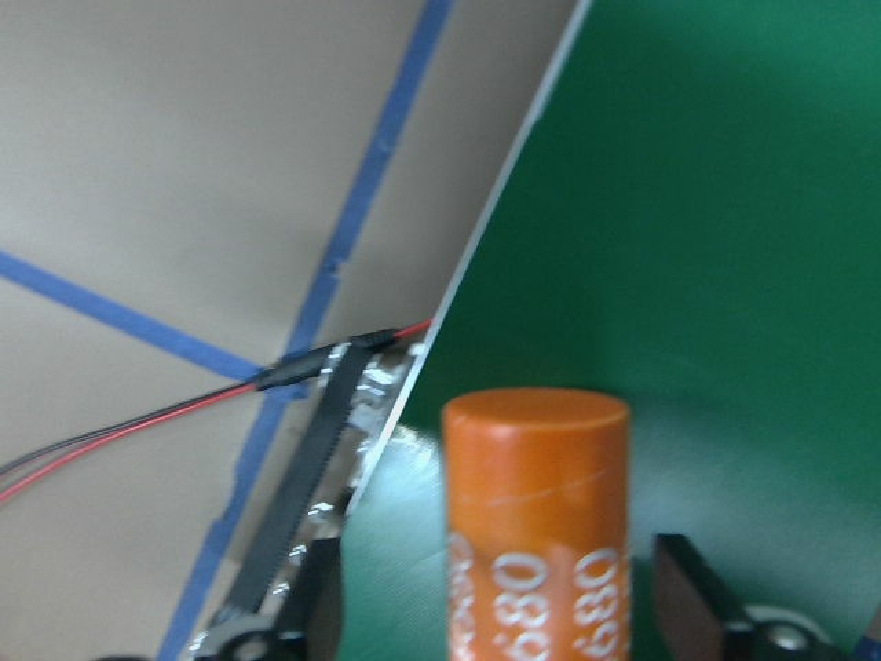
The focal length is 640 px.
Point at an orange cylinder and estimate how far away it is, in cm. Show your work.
Position in the image: (537, 455)
Opposite edges: (448, 525), (626, 524)
Span in pixels = sqrt((626 - 448)^2 + (525 - 524)^2) = 178 px
Actual span: about 4.3 cm
Distance from the camera = focal length * actual span / span in pixels = 640 * 4.3 / 178 = 15.5 cm
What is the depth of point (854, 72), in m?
0.17
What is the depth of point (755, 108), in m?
0.17
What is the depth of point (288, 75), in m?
0.25
